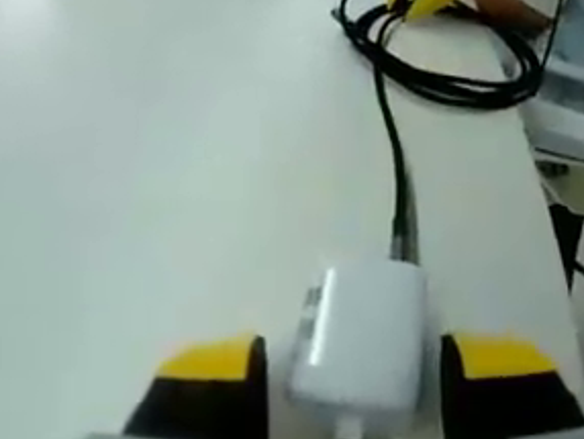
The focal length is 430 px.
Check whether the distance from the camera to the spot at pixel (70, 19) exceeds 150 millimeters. Yes
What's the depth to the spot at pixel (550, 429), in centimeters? 6.6 centimeters
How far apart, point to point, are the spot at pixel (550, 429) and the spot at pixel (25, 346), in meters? 0.168 meters
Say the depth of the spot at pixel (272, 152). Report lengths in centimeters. 21.0 centimeters
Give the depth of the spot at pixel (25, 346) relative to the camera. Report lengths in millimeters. 139 millimeters
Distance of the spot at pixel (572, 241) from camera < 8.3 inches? No
